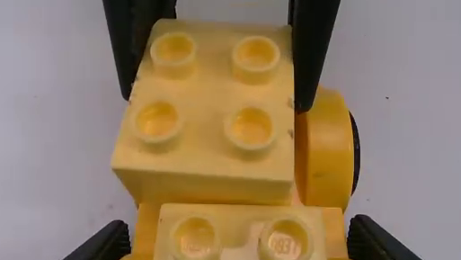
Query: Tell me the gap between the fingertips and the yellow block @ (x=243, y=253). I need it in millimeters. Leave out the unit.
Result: 32
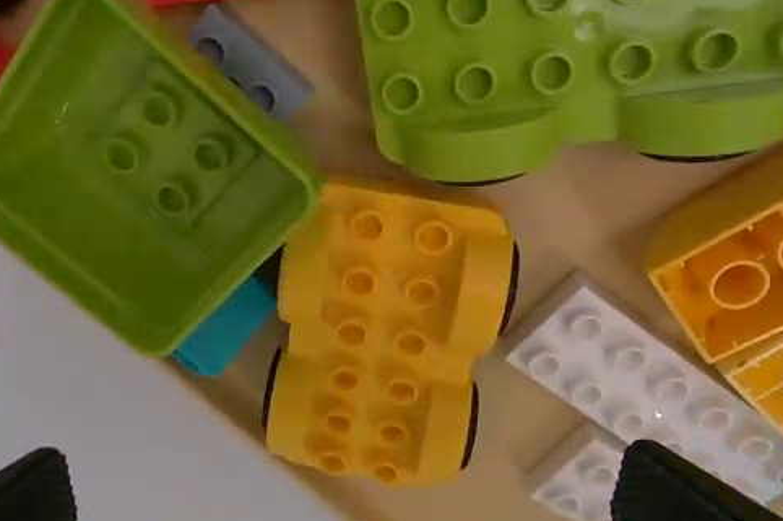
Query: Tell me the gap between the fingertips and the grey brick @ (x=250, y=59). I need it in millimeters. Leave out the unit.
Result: 109
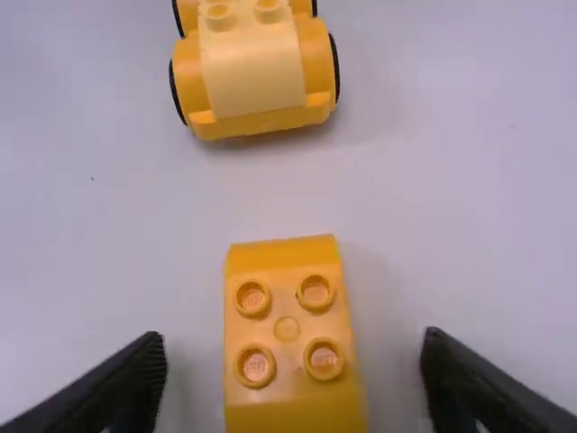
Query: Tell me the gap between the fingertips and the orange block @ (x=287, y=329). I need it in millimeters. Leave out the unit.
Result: 12
